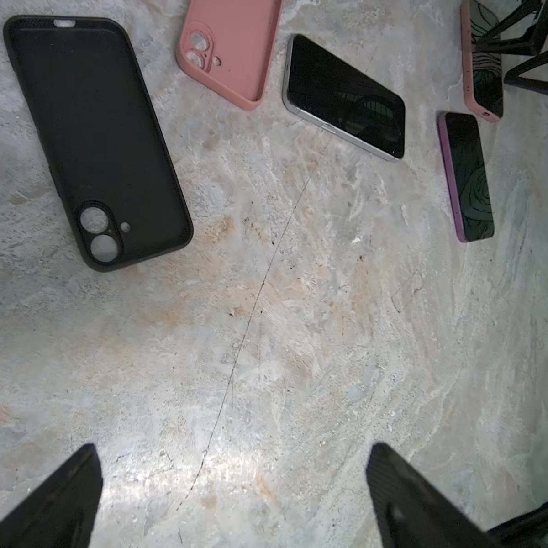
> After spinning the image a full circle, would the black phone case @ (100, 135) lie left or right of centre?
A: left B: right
A
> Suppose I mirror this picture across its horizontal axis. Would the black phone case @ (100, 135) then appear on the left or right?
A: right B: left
B
